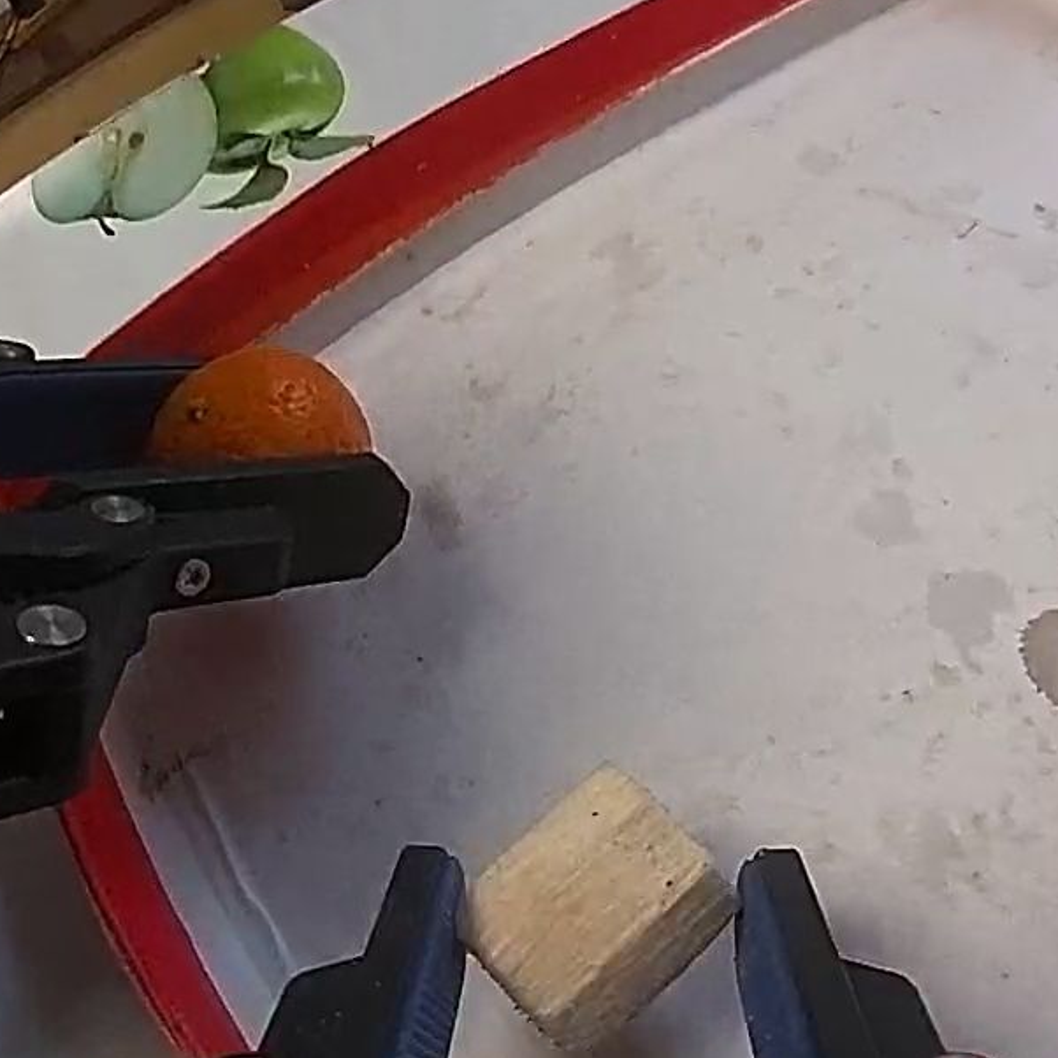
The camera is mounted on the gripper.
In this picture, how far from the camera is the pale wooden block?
11.6 centimetres
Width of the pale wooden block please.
2.7 centimetres
